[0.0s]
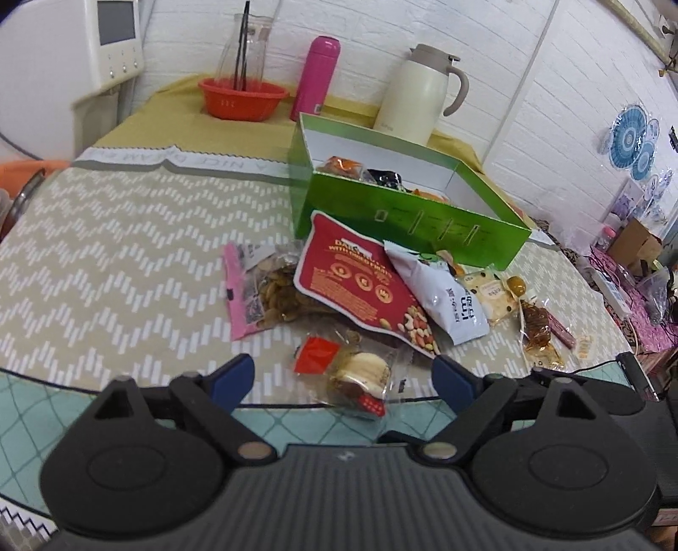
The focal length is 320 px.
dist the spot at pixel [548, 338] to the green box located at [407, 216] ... 193 mm
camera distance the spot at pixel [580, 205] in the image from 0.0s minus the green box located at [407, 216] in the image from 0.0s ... 739 mm
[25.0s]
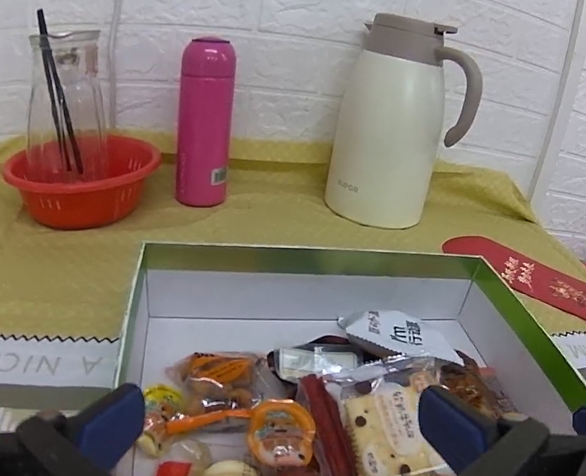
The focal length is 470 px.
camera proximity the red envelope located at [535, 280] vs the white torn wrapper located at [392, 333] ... the white torn wrapper
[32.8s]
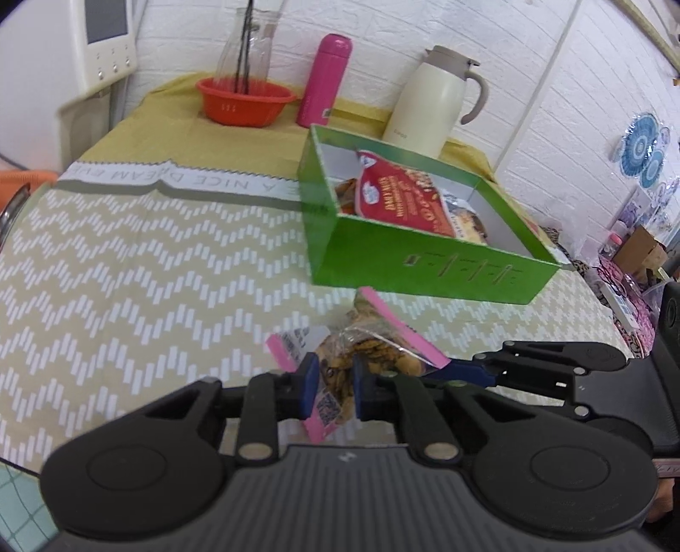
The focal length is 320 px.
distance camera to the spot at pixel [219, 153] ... 369 mm
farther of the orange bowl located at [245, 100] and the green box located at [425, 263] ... the orange bowl
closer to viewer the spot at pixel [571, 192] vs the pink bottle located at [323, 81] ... the pink bottle located at [323, 81]
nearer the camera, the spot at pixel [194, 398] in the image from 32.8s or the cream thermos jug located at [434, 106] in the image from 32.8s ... the spot at pixel [194, 398] in the image from 32.8s
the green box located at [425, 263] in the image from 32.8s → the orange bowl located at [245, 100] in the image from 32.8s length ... 381 mm
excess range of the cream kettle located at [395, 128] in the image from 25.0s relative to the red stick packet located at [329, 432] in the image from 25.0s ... 281 mm
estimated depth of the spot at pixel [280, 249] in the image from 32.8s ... 272 mm
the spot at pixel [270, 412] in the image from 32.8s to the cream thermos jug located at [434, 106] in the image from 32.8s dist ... 631 mm
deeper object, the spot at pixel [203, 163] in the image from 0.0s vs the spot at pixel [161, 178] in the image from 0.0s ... the spot at pixel [203, 163] in the image from 0.0s
